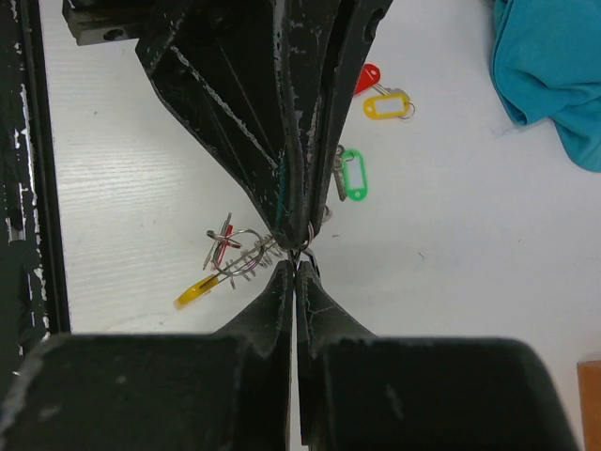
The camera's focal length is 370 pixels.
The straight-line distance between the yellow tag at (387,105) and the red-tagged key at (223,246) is 20.9 centimetres.
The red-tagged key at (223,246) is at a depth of 30.7 centimetres.
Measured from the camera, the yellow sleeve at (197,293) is 29.8 centimetres away.
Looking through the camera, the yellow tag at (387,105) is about 35.9 centimetres away.
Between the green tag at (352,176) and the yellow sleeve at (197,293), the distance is 17.3 centimetres.
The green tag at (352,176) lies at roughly 34.3 centimetres from the camera.
